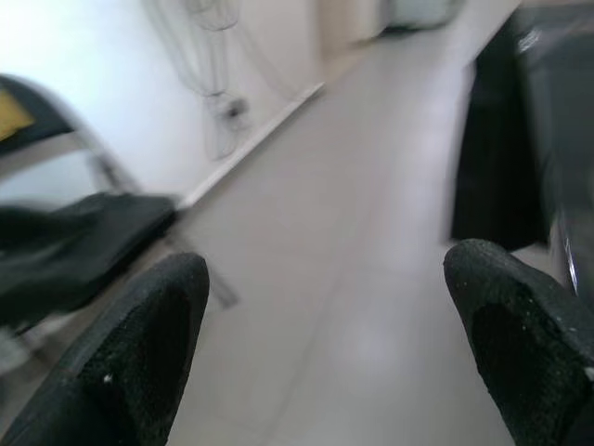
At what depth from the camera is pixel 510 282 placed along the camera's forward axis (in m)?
0.074

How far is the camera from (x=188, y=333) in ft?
0.285

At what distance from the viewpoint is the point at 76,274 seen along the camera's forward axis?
0.787 meters

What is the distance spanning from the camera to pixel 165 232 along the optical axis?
0.875 metres

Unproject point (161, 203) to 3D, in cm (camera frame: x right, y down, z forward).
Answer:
(-32.2, -3.4, 89.3)

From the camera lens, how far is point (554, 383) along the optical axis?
0.062m

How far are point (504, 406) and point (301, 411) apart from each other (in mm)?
887

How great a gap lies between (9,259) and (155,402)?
3.040ft

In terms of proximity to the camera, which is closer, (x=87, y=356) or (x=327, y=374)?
(x=87, y=356)

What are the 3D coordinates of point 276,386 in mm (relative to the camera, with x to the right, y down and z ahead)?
(-50, 410, 907)

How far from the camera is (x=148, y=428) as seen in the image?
0.223ft

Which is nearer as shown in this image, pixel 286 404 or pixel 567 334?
pixel 567 334

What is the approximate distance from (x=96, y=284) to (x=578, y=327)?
0.871 m

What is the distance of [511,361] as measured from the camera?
72 mm

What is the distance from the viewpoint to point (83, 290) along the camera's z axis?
775mm

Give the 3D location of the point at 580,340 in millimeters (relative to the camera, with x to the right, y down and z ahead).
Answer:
(45, 19, 59)

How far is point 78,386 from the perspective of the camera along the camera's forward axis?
0.057 meters

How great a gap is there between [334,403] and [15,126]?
977 millimetres

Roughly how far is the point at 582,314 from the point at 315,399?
0.912 m

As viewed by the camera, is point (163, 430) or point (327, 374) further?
point (327, 374)
